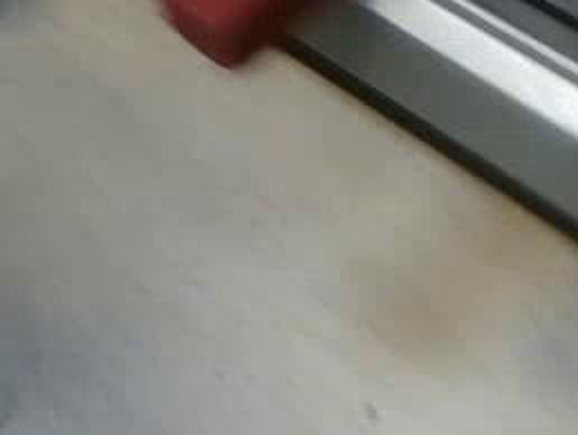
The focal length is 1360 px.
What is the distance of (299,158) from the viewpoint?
17.66 inches

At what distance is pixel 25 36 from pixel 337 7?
0.134 m

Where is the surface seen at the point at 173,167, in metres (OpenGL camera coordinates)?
(-0.037, 0.016, -0.455)

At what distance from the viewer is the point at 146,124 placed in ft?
1.534

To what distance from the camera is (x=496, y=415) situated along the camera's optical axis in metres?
0.380

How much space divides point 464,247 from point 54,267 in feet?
0.422

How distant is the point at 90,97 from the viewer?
1.571ft

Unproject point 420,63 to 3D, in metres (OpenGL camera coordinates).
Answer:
(0.038, 0.045, -0.404)

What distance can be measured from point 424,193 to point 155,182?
0.289 ft

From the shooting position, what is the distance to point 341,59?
43.2 cm

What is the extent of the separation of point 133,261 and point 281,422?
0.256 feet

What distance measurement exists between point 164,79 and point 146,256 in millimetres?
74

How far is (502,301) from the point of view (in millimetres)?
403

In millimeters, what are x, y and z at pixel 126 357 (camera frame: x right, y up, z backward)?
(-49, -42, -412)

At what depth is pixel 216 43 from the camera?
0.891ft

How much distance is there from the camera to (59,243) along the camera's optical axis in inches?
17.41

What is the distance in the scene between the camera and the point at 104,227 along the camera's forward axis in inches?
17.48
